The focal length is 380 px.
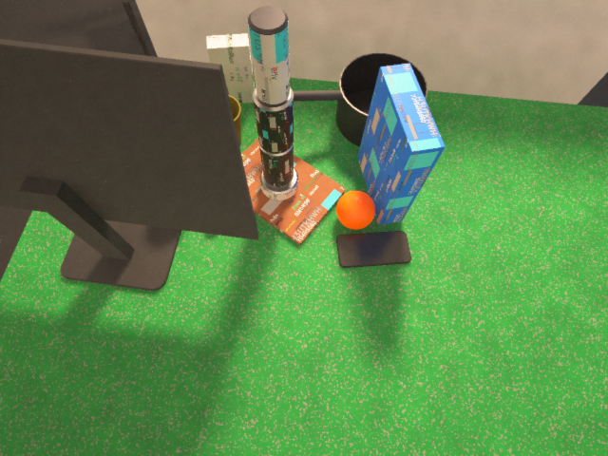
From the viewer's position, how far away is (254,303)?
0.765 m

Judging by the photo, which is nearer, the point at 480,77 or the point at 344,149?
the point at 344,149

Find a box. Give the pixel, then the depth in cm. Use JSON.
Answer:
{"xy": [234, 64], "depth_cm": 86.7}

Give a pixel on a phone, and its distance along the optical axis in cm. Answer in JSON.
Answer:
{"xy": [372, 249], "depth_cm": 81.0}

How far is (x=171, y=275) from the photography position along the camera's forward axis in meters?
0.785

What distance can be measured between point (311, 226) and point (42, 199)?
48.1 centimetres

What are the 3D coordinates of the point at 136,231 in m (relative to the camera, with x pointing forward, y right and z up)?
(0.815, -0.358, -0.007)

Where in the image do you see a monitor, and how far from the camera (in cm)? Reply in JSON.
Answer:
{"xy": [121, 156], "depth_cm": 47.3}

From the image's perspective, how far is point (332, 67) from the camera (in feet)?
4.452

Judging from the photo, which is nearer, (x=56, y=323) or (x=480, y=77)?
(x=56, y=323)

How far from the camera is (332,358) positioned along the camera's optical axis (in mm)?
724

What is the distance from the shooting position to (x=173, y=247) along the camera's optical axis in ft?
2.628

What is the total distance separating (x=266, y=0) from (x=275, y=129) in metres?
0.731

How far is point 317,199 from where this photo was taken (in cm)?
85.4

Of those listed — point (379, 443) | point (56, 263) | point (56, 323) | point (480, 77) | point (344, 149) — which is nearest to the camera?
point (379, 443)

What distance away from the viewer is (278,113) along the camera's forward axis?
611 mm

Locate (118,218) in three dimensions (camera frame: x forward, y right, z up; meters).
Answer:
(0.657, -0.320, 0.017)

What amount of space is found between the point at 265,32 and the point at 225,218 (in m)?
0.271

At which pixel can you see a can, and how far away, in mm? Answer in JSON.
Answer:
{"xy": [275, 124], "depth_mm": 634}

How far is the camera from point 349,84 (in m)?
0.952

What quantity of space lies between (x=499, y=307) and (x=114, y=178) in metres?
0.738
